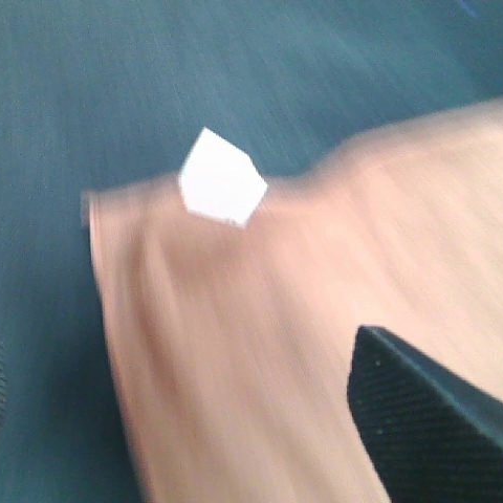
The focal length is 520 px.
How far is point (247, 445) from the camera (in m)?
0.224
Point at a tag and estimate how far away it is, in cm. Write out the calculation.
Position in the image: (221, 179)
Endpoints: (185, 161), (258, 205)
Apparent size = √((258 - 185)² + (205 - 161)²) = 85 px
True size ≈ 4.4 cm
Depth = focal length · true size / apparent size = 520 · 4.4 / 85 = 26.9 cm
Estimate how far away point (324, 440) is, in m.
0.227
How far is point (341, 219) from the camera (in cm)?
25.8
